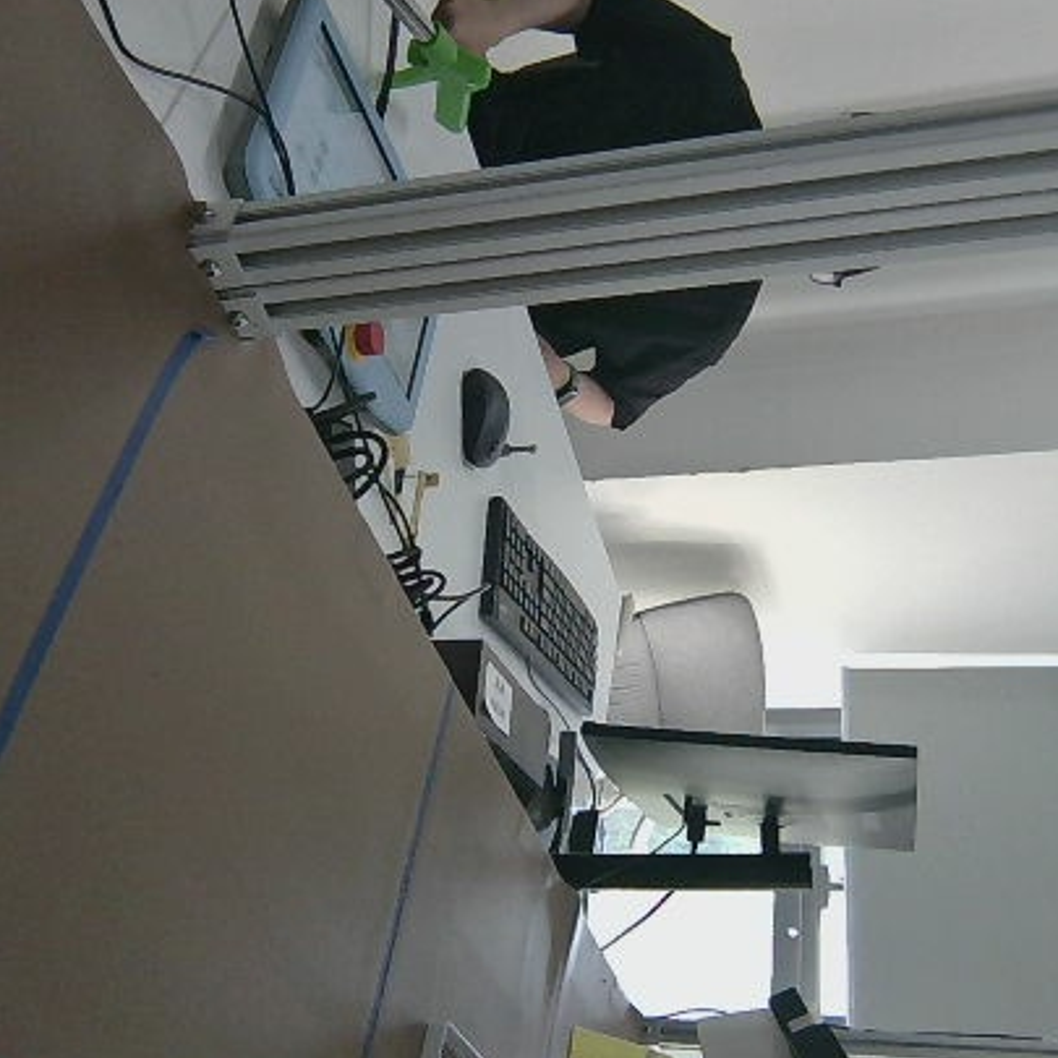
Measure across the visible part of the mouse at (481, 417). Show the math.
True size ≈ 8.9 cm
Edge pixels: (463, 381), (500, 455)
Size in pixels = sqrt((500 - 463)^2 + (455 - 381)^2) = 83 px
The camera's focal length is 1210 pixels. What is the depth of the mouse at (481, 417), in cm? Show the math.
Distance from the camera = focal length * true size / size in pixels = 1210 * 8.9 / 83 = 129.7 cm
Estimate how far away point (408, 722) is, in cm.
85.6
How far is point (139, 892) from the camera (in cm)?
55.1
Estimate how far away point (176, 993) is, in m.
0.58
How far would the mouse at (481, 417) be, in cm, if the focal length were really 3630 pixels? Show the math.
Distance from the camera = focal length * true size / size in pixels = 3630 * 8.9 / 83 = 389.2 cm
